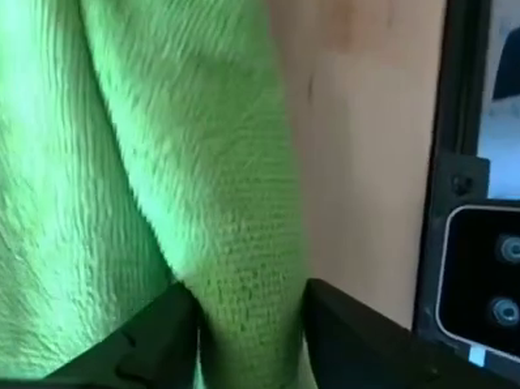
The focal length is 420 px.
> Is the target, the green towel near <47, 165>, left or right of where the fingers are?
left
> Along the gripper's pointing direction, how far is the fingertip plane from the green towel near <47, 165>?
around 1.0 cm
